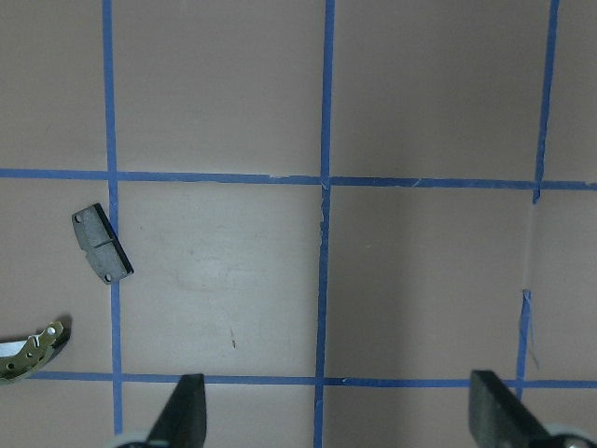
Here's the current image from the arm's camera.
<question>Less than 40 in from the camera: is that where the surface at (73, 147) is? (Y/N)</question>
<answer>Y</answer>
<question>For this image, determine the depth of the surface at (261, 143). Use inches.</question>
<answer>roughly 19.0 in</answer>
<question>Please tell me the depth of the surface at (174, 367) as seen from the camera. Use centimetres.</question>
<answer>roughly 51.3 cm</answer>
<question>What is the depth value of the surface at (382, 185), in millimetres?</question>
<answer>roughly 489 mm</answer>
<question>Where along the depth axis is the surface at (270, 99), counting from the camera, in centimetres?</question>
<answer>roughly 47.7 cm</answer>
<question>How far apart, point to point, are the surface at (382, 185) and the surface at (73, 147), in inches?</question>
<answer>roughly 13.7 in</answer>
